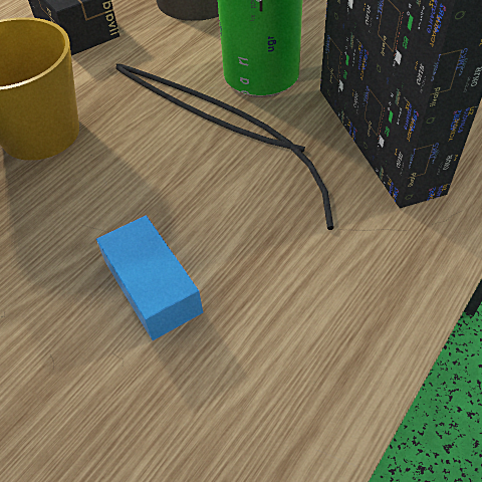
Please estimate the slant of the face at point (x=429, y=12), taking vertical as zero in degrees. 0°
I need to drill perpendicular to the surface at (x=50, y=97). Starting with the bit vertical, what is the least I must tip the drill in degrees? 80°
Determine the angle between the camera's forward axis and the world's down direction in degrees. 38°
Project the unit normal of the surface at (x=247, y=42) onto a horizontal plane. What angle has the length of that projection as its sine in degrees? 90°
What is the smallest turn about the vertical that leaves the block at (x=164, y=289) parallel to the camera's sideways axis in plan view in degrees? 58°
